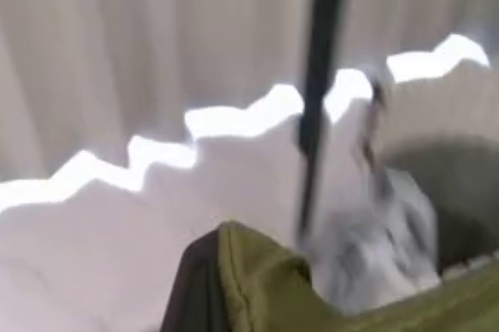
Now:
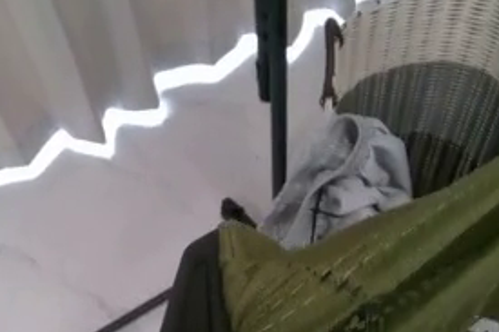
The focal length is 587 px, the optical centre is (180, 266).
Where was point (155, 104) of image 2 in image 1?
[182, 139]
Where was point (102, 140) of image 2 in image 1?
[126, 166]
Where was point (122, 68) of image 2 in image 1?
[158, 104]
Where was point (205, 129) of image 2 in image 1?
[234, 177]
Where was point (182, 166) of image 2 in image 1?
[206, 208]
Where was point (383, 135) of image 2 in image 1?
[416, 195]
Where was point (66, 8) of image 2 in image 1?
[117, 40]
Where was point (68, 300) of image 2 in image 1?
[73, 322]
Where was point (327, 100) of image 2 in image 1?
[362, 157]
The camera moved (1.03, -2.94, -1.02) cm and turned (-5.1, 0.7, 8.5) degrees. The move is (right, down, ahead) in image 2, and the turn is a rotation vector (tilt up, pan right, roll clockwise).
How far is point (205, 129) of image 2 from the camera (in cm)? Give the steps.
Match in image 1: (234, 177)
Lens distortion: small
Corrected for the turn = (234, 177) rotated by (5.1, -0.7, -8.5) degrees = (210, 116)
Disparity in y = 116 - 129 = -13 px
Pixels from centre = 116 - 266 = -150 px
Depth = (focal length * move down - pixels from centre * move ahead) / disparity = (587 * (-2.94) - (-150) * (-1.02)) / (-13) = (-1725.78 - 153) / (-13) = -1878.78 / (-13) = 144.5 cm
